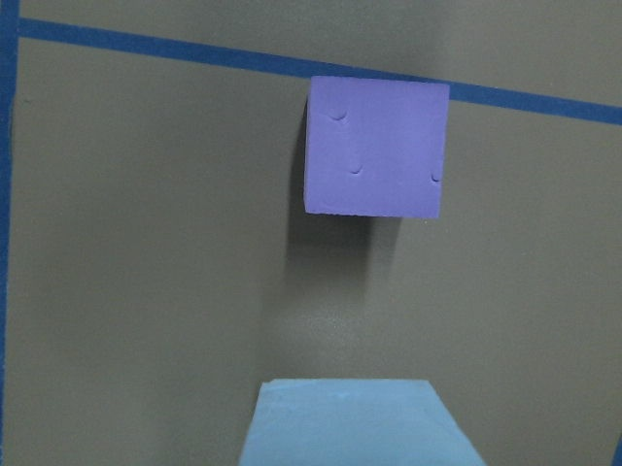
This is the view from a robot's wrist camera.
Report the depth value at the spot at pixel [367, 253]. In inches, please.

Estimated at 10.2 in.

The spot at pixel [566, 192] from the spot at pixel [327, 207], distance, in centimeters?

The distance is about 15.8 cm.

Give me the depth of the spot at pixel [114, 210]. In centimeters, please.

Estimated at 24.5 cm.

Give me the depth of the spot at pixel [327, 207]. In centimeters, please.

Somewhere near 19.1 cm.

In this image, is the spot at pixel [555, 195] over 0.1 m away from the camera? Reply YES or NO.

YES

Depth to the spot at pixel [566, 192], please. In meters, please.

Around 0.260 m.

